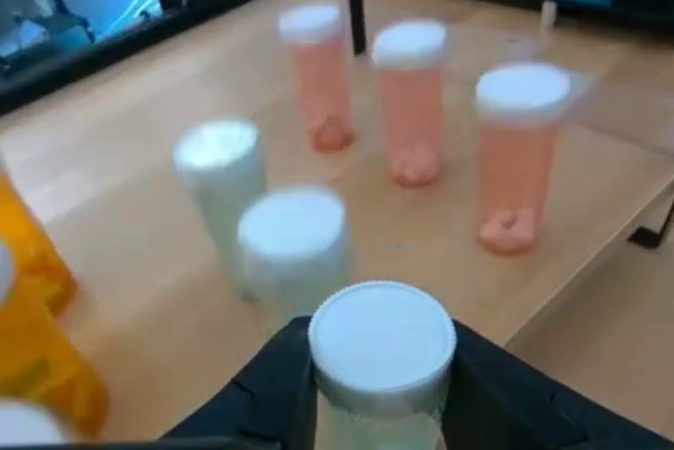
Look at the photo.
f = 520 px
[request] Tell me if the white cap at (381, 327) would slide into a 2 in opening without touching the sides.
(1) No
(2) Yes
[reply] 2
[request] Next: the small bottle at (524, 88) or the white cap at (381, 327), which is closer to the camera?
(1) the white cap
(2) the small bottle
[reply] 1
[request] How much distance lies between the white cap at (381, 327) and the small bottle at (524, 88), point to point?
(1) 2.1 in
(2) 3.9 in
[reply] 2
